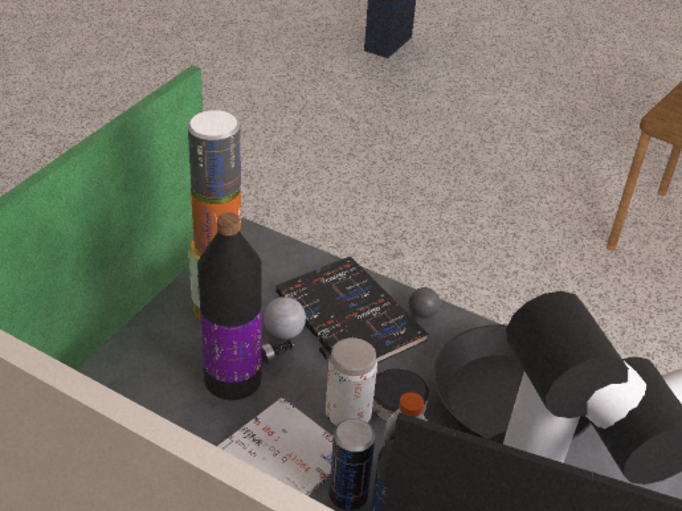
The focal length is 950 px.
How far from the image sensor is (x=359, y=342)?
4.411 ft

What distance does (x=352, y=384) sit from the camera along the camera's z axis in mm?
1319

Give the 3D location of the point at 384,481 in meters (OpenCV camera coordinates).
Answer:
(0.053, 0.274, 1.164)

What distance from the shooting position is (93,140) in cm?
142.9

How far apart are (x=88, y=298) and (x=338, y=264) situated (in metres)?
0.43

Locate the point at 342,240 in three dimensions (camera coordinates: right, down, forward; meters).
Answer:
(0.003, -0.048, 2.990)

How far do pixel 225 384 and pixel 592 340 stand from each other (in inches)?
24.67

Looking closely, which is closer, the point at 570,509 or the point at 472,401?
the point at 570,509

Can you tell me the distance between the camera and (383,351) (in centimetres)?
149.2

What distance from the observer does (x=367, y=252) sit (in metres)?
2.95

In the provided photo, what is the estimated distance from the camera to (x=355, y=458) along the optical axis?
47.48 inches

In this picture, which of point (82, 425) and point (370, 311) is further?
point (370, 311)

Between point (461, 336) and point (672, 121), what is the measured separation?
5.081ft

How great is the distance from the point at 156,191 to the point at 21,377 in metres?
0.99

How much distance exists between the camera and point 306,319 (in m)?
1.54

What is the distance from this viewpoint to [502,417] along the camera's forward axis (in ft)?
4.65
